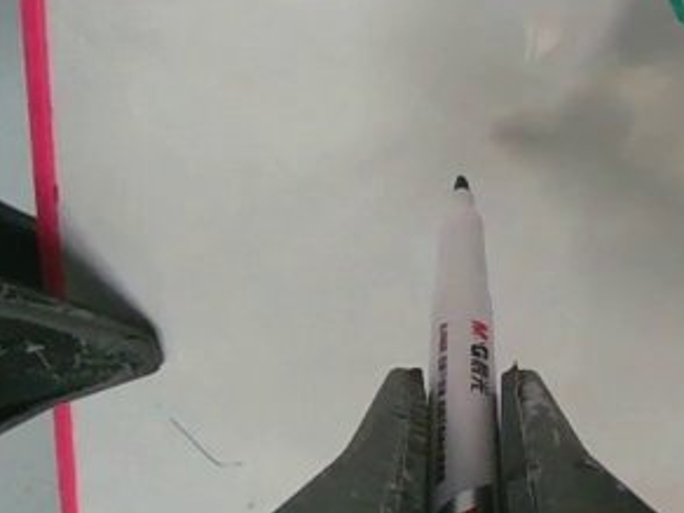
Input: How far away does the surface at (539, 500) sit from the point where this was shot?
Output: The depth is 9.0 cm.
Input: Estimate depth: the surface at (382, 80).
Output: 20.4 cm, roughly.
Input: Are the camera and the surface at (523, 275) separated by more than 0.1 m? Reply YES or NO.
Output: YES
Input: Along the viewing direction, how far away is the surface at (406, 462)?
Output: 10.2 cm.
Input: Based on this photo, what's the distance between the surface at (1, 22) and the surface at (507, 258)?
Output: ~27.9 cm
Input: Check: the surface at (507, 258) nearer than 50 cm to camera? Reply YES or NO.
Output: YES
